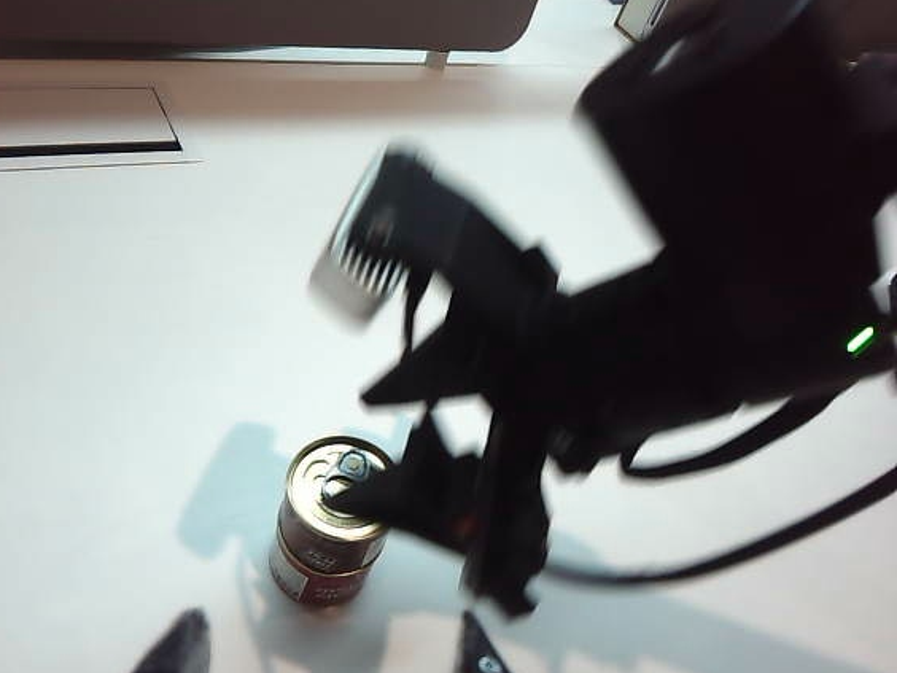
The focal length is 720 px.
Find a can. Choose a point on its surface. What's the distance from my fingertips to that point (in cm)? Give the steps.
Where the fingertips would meet: pixel (331, 639), depth ~ 9.5 cm
Can: pixel (330, 543), depth ~ 31.5 cm
Ahead = object depth - fingertip depth = 31.5 - 9.5 = 22.0 cm
Right of the fingertips ~ -2.2 cm
Down from the fingertips ~ 4.6 cm
Straight-line distance = sqrt(ahead**2 + right**2 + down**2) = sqrt(22.0**2 + (-2.2)**2 + 4.6**2) = 22.6 cm
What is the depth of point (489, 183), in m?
0.667
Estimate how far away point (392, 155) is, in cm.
23.7
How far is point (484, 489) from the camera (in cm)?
24.2
